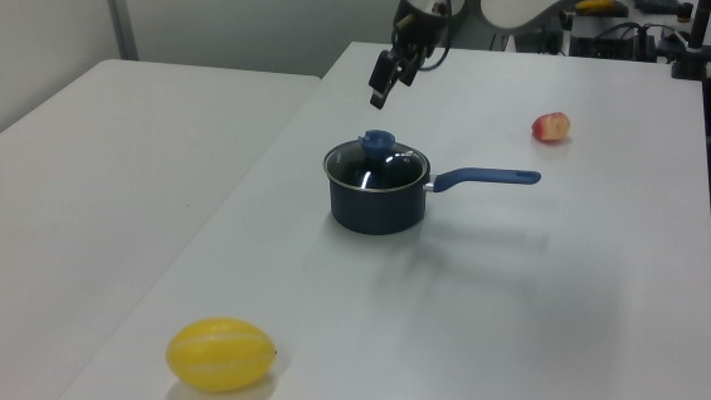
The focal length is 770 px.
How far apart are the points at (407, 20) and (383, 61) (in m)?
0.06
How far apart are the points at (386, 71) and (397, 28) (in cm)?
6.0
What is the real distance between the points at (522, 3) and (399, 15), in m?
0.22
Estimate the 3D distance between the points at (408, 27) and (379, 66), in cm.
6.6
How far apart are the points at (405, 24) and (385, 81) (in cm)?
8.1
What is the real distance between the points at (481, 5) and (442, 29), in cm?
15.9
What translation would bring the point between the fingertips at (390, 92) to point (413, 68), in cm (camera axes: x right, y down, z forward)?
3.5, -3.7, 0.0
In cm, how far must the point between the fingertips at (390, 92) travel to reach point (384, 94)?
5.3
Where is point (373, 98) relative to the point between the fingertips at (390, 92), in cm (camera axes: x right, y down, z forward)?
-3.1, 1.8, -4.1
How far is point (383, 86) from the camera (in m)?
1.09
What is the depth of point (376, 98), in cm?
113.4
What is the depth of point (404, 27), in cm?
105.6
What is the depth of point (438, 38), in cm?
106.7
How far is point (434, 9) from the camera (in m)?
1.01
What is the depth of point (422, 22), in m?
1.04
